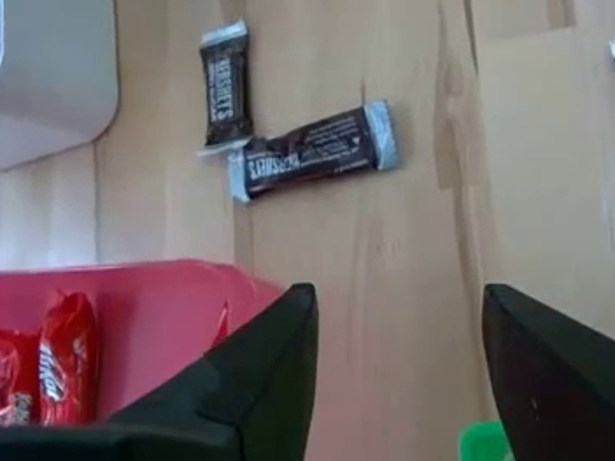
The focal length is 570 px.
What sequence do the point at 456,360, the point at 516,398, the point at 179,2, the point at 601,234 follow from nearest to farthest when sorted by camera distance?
the point at 516,398
the point at 601,234
the point at 456,360
the point at 179,2

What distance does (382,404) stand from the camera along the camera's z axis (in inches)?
9.97

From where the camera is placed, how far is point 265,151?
0.28m

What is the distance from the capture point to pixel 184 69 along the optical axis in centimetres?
32.6

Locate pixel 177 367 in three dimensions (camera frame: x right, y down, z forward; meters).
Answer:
(-0.066, 0.071, 0.302)

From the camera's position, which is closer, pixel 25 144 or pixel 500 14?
pixel 500 14

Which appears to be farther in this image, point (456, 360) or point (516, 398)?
point (456, 360)

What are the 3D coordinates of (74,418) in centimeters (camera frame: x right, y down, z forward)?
(-12.2, 9.9, 31.2)

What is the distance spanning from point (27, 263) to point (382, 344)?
0.23 metres

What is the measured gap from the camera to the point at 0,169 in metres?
0.38

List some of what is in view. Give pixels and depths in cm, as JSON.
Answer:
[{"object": "white basket", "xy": [48, 30], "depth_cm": 29.7}]

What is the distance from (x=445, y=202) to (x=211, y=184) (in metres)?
0.13

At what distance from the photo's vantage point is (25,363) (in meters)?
0.33

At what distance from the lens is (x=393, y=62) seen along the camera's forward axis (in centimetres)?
26.9

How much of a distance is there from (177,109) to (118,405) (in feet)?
0.54

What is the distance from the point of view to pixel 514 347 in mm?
88

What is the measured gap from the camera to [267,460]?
70 mm

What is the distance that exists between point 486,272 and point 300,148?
0.10 m
